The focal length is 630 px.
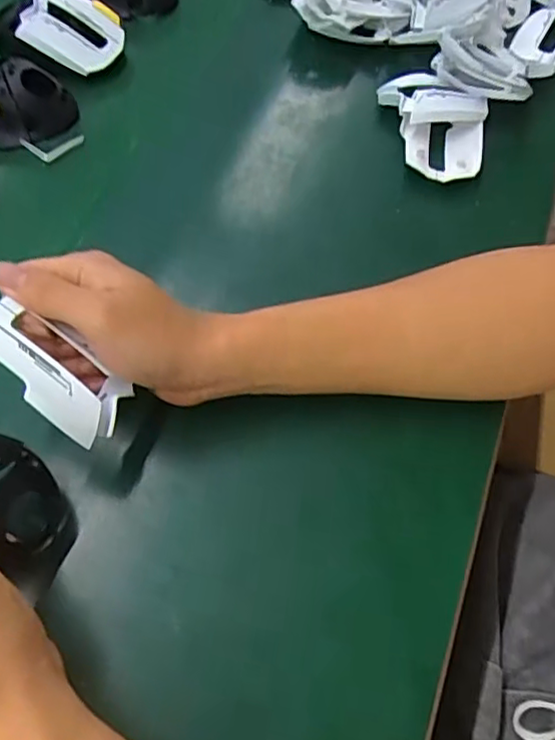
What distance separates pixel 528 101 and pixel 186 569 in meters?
0.431

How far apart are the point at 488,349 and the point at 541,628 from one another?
220 mm

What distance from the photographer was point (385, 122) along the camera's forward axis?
491 millimetres

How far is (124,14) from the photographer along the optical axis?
1.823 feet

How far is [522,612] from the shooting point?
1.455 feet

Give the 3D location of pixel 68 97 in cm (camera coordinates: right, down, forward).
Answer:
(-16.2, -21.1, 49.0)

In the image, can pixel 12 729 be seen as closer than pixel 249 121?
Yes

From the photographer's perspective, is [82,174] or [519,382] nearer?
[519,382]

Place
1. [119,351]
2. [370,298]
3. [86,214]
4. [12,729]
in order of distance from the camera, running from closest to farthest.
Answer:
[12,729], [119,351], [370,298], [86,214]

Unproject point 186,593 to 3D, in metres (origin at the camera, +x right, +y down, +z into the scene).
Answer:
(-0.048, 0.117, 0.325)

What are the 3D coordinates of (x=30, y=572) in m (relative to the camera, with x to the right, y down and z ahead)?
(-0.129, 0.106, 0.322)

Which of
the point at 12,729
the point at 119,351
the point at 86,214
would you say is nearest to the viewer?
the point at 12,729

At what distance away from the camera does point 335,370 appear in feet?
1.143

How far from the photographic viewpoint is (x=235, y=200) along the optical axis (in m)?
0.480

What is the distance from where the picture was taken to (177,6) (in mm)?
574

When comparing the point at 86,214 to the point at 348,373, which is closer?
the point at 348,373

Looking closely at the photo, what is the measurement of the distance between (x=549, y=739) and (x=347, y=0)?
567 mm

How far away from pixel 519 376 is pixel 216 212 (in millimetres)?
256

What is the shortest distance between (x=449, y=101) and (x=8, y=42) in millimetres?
350

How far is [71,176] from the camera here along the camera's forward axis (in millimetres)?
480

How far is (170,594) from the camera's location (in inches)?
12.72

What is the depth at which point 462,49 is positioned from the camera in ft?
1.582

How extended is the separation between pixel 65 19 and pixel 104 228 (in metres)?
0.172
